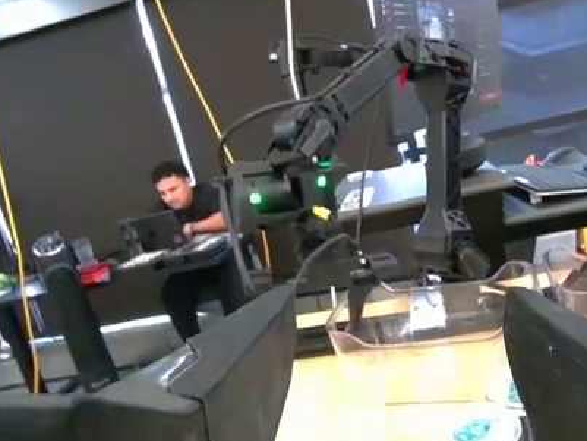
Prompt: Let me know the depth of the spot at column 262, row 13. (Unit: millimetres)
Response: 2960 mm

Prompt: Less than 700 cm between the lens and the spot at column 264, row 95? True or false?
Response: True

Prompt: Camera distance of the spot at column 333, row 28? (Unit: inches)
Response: 116.2 in

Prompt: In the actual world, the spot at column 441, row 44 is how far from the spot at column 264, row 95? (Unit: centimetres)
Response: 253.2 cm

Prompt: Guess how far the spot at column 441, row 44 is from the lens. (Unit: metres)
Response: 0.613 m

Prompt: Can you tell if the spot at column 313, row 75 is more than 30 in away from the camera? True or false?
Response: True

